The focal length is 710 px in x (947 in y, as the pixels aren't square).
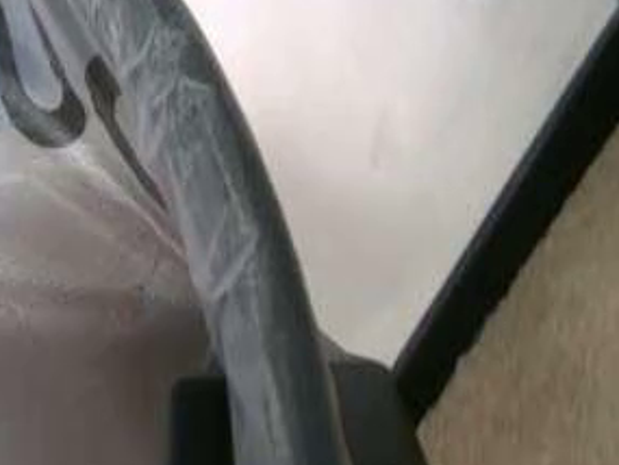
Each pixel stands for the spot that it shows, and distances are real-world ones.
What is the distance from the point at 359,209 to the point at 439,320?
4.07 inches

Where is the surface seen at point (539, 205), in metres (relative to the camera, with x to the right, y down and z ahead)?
(0.177, -0.014, 0.599)

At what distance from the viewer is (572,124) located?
0.60m

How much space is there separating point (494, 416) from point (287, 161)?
8.52 inches

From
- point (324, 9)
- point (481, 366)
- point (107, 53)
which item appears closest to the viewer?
point (107, 53)

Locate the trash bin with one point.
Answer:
(253, 283)

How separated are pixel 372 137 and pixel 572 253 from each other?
17.4 centimetres

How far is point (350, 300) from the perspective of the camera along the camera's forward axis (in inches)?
21.84

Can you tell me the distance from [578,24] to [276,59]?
9.53 inches

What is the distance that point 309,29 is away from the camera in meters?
0.50

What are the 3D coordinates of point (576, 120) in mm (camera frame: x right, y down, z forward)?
(201, -62, 597)

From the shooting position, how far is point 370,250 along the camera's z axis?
0.55 meters

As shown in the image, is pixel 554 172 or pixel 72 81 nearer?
pixel 72 81

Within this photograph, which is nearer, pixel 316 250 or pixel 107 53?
pixel 107 53

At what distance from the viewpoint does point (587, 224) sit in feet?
1.92

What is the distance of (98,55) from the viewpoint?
0.382 feet

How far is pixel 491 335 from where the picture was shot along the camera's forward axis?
23.40 inches

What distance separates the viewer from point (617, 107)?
0.61 m
